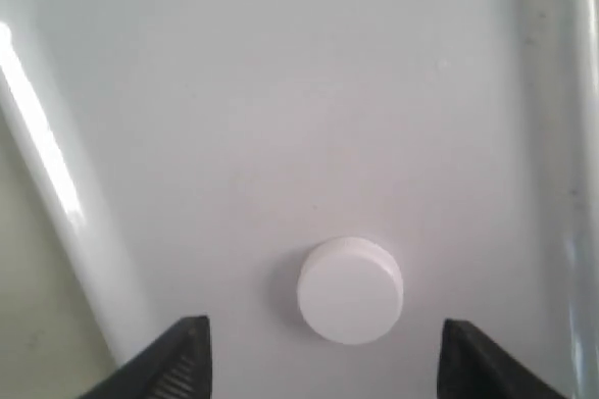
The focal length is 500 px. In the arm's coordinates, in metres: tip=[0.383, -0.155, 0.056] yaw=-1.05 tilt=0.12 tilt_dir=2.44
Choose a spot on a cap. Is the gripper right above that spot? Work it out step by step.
Cap: at (351, 290)
Spot straight below the gripper: (350, 240)
Offset right in the picture ≈ 0.001 m
Offset up in the picture ≈ -0.018 m
Picture right, in the arm's axes = (cos(yaw), sin(yaw)) = (cos(-1.05), sin(-1.05)) = (0.498, -0.867)
Picture up, in the arm's axes = (-sin(yaw), cos(yaw)) = (0.867, 0.498)
Move = offset right × picture right + offset up × picture up = 0.001 × (0.498, -0.867) + (-0.018) × (0.867, 0.498) = (-0.015, -0.010) m
New position = tip + move = (0.383, -0.155) + (-0.015, -0.010) = (0.368, -0.165) m
Distance to move = √((-0.015)² + (-0.010)²) = 0.018 m
Lined up (within 0.02 m)? 0.018 < 0.02, so yes
